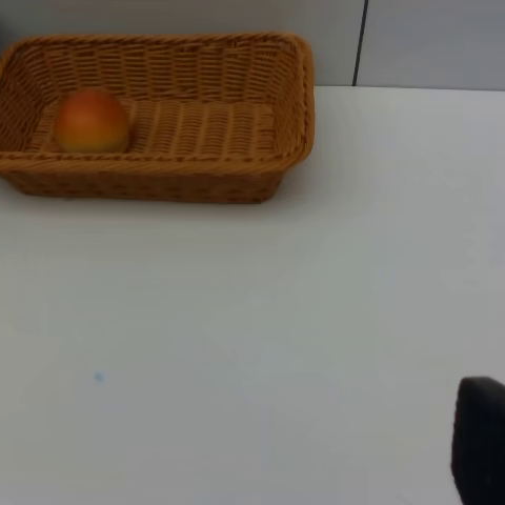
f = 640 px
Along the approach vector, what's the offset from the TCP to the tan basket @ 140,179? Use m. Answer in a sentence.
The forward distance from the fingertips along the gripper's pointing direction to the tan basket @ 140,179 is 0.421 m.
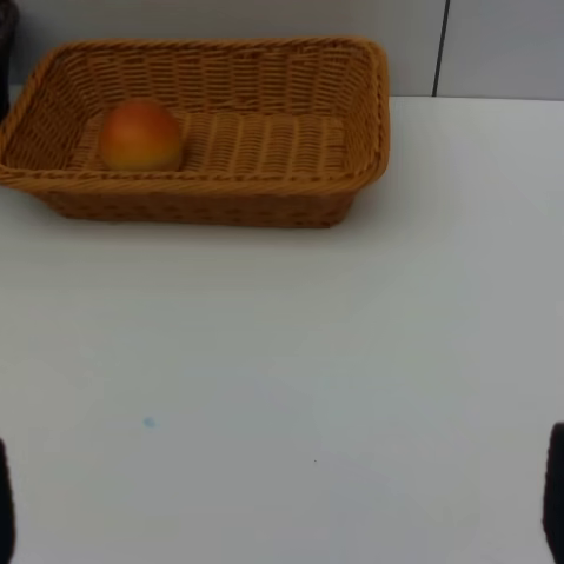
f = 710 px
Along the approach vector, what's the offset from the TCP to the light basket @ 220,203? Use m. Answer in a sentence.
The forward distance from the fingertips along the gripper's pointing direction to the light basket @ 220,203 is 0.421 m.
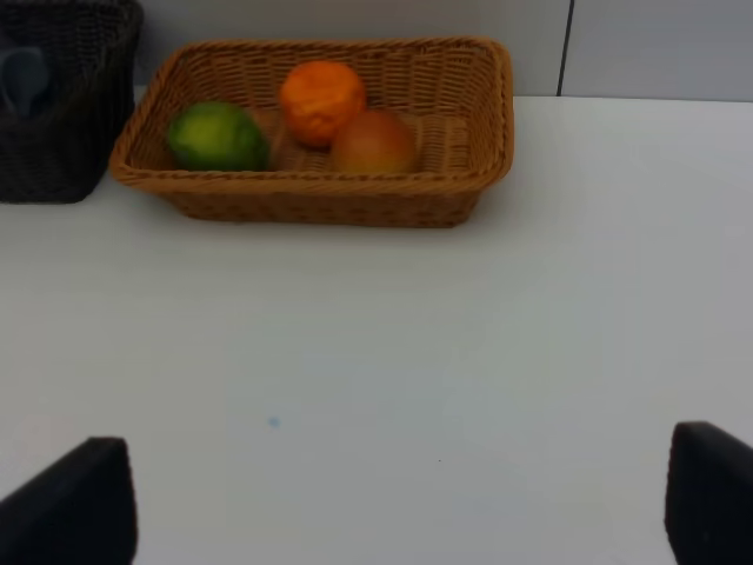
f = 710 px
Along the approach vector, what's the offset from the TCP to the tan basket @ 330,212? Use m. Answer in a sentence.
The forward distance from the fingertips along the gripper's pointing direction to the tan basket @ 330,212 is 0.433 m.
